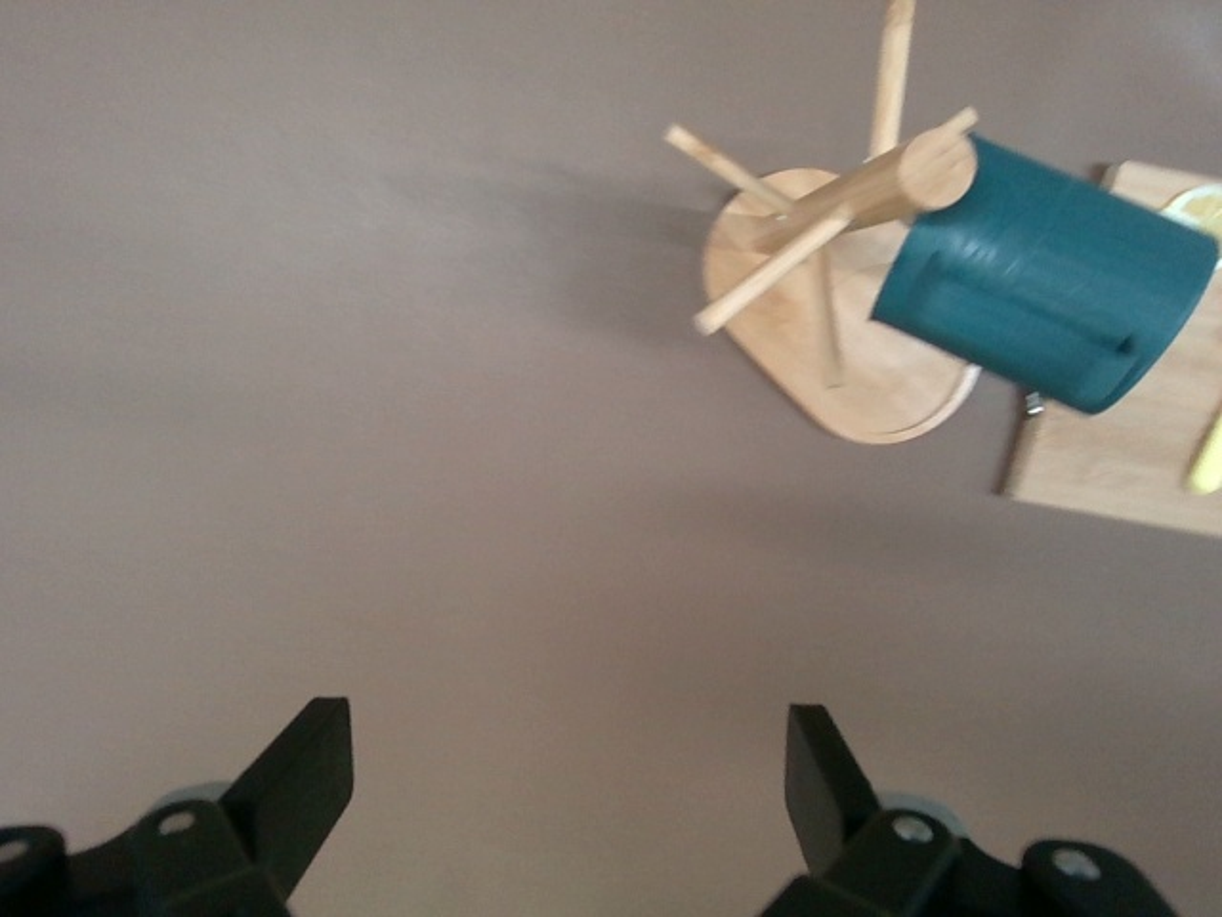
range to the dark teal cup at pixel 1051,281: 0.26 metres
the dark teal cup at pixel 1051,281 grip opening: 0.10 metres
